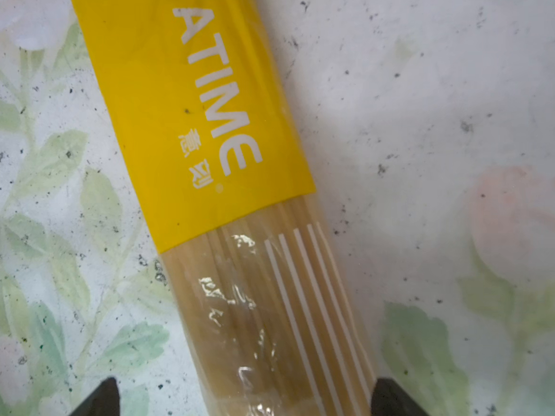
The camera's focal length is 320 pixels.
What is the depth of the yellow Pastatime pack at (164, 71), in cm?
14.1
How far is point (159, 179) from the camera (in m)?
0.133
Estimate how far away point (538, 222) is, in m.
0.121
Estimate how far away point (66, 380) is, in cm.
18.3
